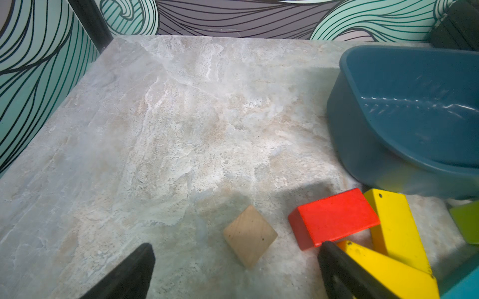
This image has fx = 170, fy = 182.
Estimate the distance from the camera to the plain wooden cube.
4.6 inches
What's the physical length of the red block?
2.4 inches
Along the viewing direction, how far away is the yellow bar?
4.3 inches
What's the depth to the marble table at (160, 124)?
8.1 inches
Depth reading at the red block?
4.9 inches
